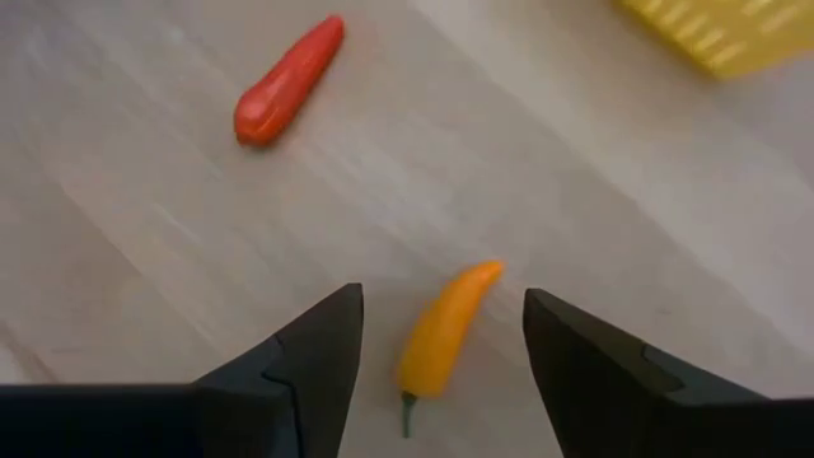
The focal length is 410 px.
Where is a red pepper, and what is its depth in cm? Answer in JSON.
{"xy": [286, 80], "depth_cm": 14.1}
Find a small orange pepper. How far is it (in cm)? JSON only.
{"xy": [444, 333], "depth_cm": 13.1}
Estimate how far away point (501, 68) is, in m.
0.149
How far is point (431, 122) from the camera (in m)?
0.149
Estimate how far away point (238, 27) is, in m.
0.155
